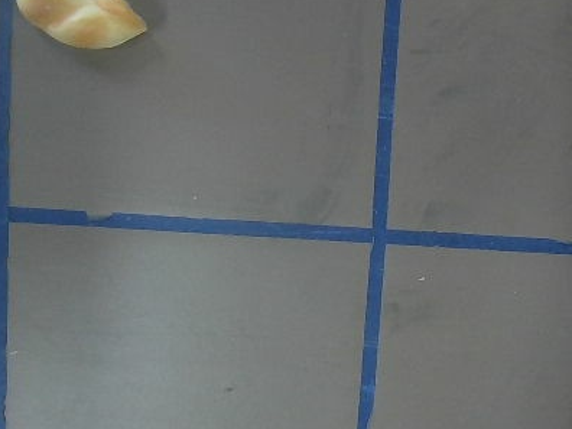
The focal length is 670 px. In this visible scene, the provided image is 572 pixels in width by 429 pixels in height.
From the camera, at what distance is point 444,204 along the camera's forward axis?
17.14 inches

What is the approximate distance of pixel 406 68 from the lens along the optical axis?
432 mm

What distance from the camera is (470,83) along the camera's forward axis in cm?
43.0

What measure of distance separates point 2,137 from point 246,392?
229 millimetres

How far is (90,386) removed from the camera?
461 mm

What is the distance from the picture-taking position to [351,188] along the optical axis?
0.439 metres

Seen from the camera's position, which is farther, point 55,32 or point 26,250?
point 26,250

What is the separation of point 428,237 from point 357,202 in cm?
5.3

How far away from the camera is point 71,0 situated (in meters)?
0.422

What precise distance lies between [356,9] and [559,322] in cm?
24.8

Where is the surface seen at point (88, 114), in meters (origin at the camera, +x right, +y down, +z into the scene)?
(-0.126, -0.064, 0.451)

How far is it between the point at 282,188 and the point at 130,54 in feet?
0.422

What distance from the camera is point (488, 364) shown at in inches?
17.27

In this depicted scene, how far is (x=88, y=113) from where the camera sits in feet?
1.481

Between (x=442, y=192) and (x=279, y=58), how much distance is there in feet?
0.449

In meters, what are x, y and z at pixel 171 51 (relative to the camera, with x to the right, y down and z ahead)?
(-0.073, -0.104, 0.445)

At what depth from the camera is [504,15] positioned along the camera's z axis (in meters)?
0.425

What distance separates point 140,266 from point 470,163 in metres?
0.228

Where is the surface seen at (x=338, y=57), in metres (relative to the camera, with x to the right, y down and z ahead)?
(0.034, -0.101, 0.436)
